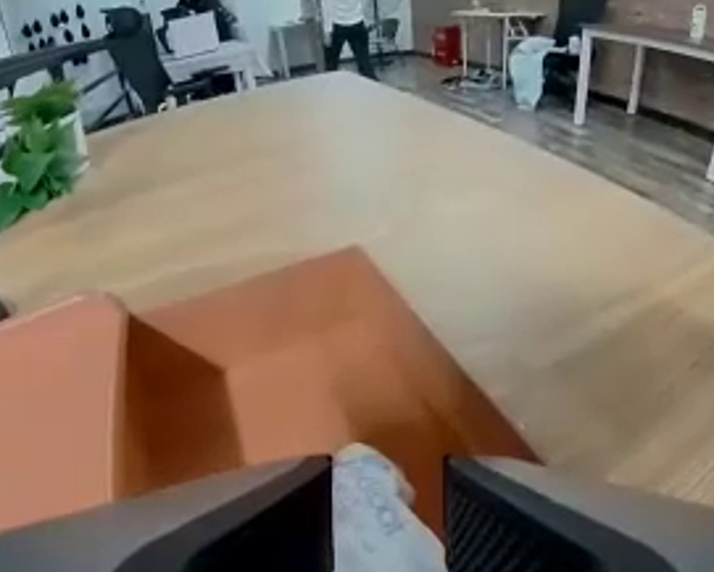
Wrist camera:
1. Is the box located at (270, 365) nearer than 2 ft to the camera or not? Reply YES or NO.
YES
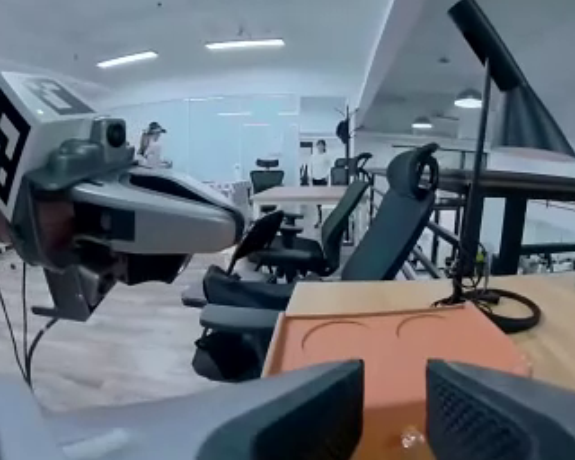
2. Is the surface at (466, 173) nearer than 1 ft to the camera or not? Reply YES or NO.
NO
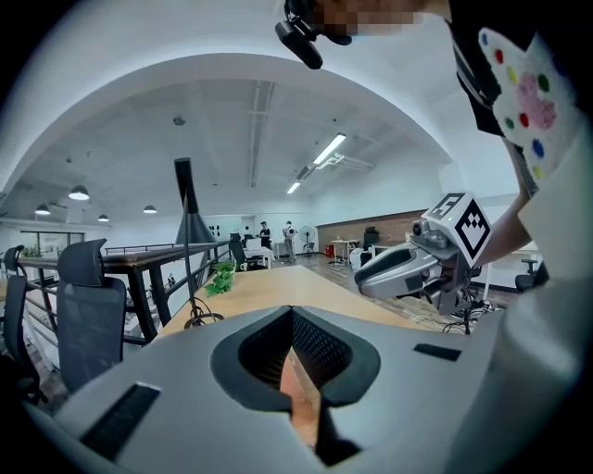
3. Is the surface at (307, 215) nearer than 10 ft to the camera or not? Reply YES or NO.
NO
